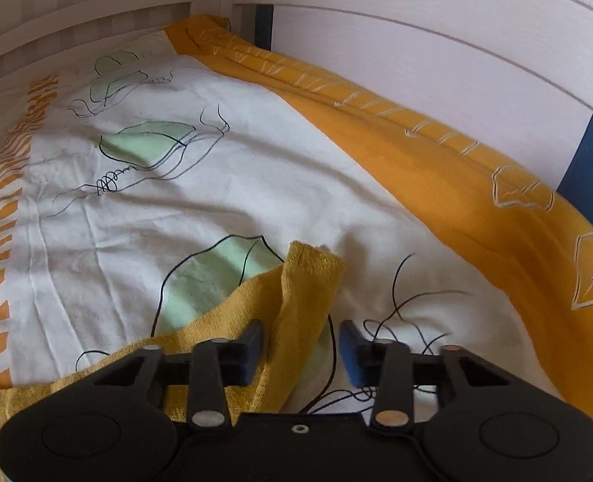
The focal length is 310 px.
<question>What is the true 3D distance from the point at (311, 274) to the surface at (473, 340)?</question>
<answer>10.9 cm</answer>
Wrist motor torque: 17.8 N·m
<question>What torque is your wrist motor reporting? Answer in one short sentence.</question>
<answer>My wrist motor is reporting a torque of 17.8 N·m.</answer>
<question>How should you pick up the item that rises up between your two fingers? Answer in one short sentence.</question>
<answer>Pinch a fold of the soft fabric gently and lift it slowly, so that you don't grab the bedding beneath it.</answer>
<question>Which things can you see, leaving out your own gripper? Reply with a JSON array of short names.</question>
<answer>["mustard-yellow fabric item", "white and orange patterned bedding", "white bed frame"]</answer>
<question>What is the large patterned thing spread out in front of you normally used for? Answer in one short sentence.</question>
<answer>It is bedding, normally used to cover a bed for comfort and warmth.</answer>
